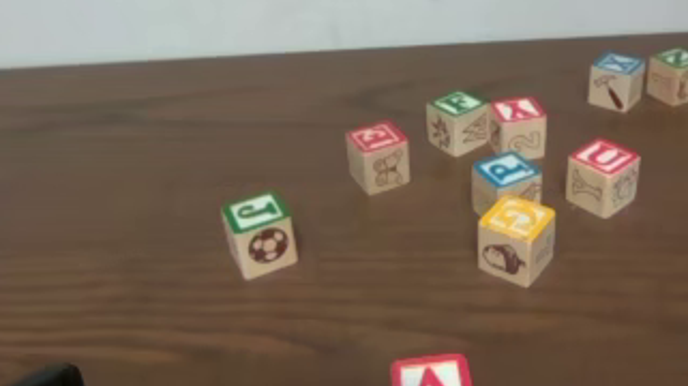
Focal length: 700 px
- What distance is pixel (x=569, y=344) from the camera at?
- ~31.4 cm
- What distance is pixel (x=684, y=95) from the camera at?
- ~47.8 cm
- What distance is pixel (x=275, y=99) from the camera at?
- ~55.3 cm
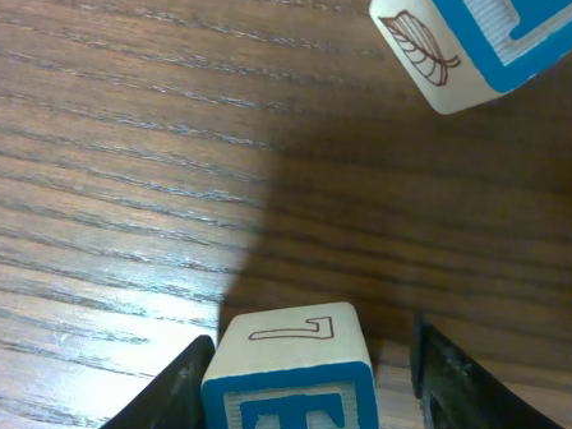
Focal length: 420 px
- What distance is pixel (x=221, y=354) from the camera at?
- ~8.0 cm
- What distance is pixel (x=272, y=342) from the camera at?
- ~8.2 cm
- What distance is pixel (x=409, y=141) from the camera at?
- ~9.3 cm
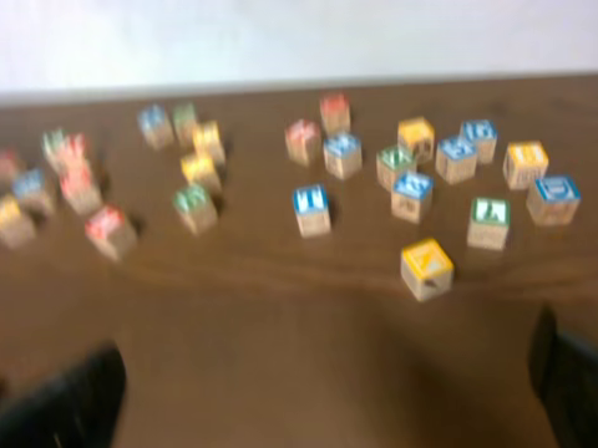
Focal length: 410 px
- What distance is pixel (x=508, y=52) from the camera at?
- ~50.2 cm
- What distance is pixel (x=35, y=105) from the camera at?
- ~65.8 cm
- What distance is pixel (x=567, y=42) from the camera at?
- ~48.0 cm
